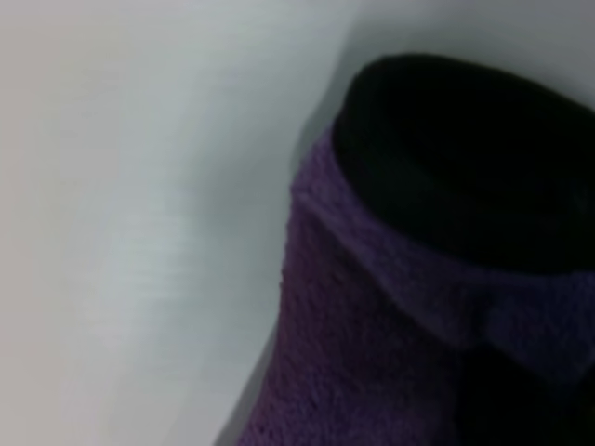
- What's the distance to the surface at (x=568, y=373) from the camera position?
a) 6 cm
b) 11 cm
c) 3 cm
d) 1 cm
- b) 11 cm
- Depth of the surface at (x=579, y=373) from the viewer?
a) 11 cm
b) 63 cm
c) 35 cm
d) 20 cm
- a) 11 cm
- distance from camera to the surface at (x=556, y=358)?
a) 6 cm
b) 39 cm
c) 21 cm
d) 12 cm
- d) 12 cm
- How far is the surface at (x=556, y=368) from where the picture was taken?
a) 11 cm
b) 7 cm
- a) 11 cm
